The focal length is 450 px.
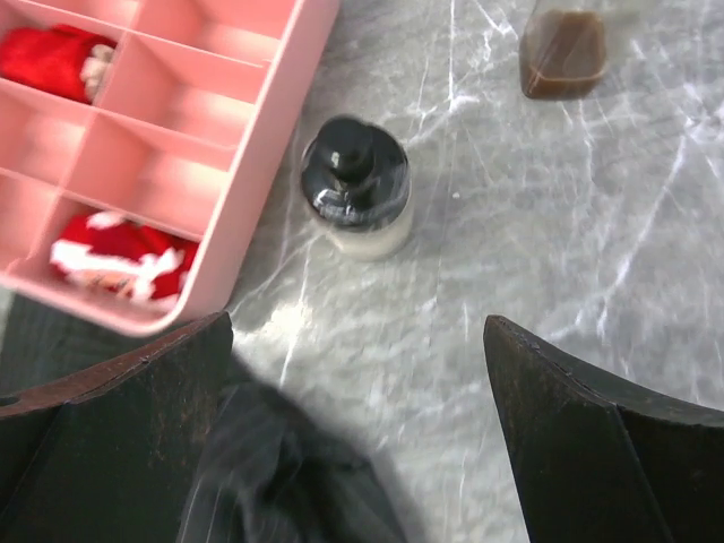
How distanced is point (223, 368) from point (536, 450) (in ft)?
0.319

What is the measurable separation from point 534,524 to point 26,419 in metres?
0.102

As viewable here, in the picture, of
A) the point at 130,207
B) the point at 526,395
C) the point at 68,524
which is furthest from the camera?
the point at 130,207

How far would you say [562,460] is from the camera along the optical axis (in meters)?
0.086

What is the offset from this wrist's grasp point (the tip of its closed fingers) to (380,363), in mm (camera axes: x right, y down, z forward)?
(12, 50, 173)

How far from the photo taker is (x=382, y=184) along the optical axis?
0.729 ft

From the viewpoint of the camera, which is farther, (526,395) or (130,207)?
(130,207)

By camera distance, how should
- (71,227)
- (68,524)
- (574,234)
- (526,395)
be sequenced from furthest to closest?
(574,234) → (71,227) → (526,395) → (68,524)

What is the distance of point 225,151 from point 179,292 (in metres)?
0.096

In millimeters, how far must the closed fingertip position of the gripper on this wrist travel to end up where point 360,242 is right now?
130

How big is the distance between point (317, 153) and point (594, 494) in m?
0.189

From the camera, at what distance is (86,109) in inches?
11.48

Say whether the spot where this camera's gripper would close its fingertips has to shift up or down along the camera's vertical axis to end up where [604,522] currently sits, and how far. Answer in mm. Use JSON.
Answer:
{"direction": "down", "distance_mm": 23}

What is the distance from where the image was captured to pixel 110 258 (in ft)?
0.941

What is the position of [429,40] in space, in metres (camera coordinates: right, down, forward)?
(0.046, -0.183, 0.353)

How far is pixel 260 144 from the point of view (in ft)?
0.947

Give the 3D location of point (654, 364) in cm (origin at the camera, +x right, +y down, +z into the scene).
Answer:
(19.7, 6.7, 30.7)

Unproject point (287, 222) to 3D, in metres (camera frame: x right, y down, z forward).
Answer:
(-0.064, -0.036, 0.343)

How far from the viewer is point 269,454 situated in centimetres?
24.6

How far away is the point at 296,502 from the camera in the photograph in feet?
0.884

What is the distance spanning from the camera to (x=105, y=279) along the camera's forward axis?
286mm

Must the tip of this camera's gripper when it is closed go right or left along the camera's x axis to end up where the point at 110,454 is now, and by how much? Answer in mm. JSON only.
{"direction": "left", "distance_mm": 44}

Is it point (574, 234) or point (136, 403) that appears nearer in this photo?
point (136, 403)

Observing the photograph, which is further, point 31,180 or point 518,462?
point 31,180

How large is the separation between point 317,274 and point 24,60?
0.260 meters

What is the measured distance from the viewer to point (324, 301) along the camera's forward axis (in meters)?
0.332

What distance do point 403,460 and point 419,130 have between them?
0.245 m
